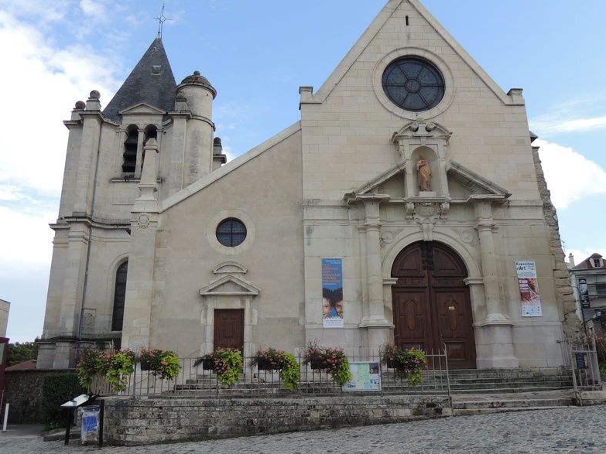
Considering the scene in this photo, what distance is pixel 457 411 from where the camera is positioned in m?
11.7

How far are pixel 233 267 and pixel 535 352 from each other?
8774 millimetres

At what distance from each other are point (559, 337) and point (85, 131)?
1864cm

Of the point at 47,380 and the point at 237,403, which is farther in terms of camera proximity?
the point at 47,380

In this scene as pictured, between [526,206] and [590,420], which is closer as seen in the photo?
[590,420]

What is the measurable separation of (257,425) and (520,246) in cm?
973

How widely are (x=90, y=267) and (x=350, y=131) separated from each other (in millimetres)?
11248

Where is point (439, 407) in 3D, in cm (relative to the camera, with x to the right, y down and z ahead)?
(277, 364, 1162)

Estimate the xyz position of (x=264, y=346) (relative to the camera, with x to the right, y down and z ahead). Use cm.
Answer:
(-106, 328, 1569)

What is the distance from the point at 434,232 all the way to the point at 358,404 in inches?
269

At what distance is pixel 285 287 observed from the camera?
16135mm

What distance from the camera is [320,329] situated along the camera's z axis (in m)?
15.8

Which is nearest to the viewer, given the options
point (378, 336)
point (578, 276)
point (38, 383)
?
point (378, 336)

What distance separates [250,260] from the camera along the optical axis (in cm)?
1629

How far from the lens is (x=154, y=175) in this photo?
16.7 metres

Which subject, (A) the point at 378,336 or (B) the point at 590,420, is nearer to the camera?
(B) the point at 590,420

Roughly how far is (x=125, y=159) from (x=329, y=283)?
1190 centimetres

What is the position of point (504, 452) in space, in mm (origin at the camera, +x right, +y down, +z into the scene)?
(2812, 3153, 8068)

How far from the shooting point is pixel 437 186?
663 inches

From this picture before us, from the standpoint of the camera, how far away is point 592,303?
50047mm

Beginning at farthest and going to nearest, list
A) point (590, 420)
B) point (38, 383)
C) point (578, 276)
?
1. point (578, 276)
2. point (38, 383)
3. point (590, 420)

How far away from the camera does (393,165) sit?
56.2 feet

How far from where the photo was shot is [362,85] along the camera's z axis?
17.9 metres
